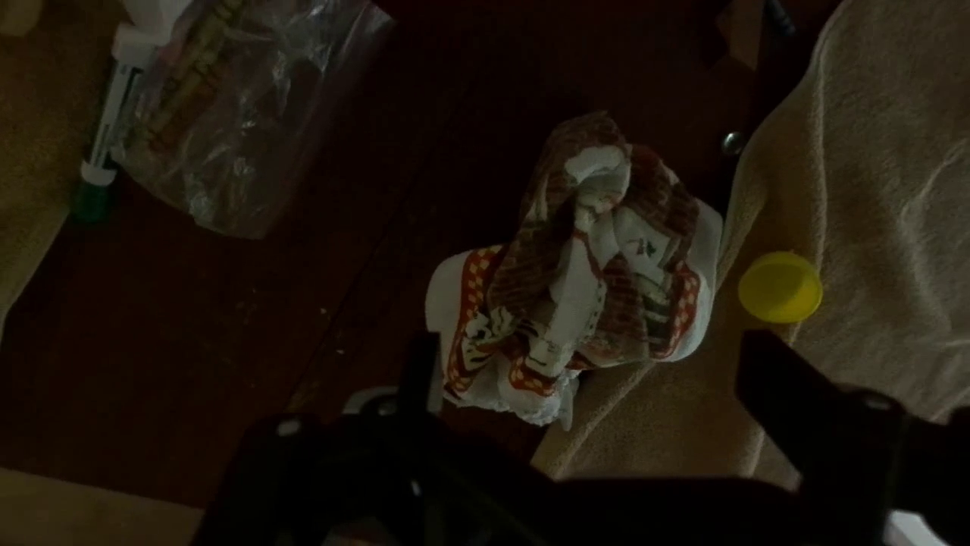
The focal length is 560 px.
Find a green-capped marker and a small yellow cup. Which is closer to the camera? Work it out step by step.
Green-capped marker: pixel (107, 125), depth ≈ 31.2 cm
Small yellow cup: pixel (780, 289), depth ≈ 45.3 cm
Depths: 31.2 < 45.3
Closer to the camera: green-capped marker
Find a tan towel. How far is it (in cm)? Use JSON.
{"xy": [893, 250], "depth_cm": 48.8}
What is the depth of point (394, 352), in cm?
44.9
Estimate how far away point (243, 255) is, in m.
0.385
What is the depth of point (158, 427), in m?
0.439
